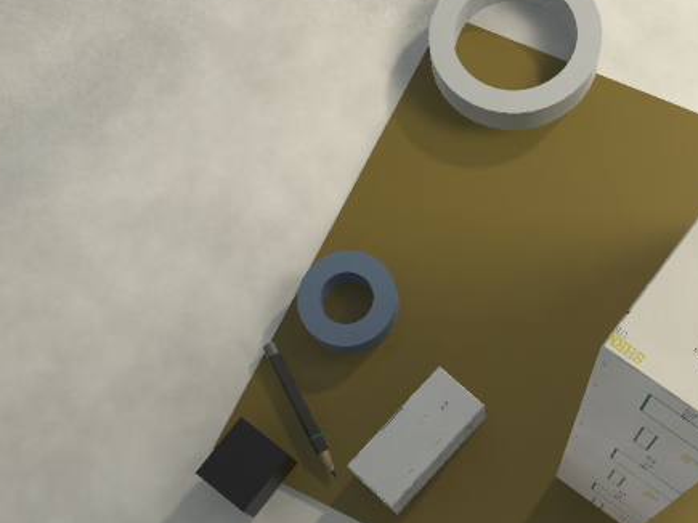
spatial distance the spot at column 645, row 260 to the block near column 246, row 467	0.26 m.
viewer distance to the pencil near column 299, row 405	0.66 m.
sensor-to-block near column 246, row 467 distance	0.63 m.
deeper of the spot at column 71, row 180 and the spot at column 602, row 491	The spot at column 71, row 180.
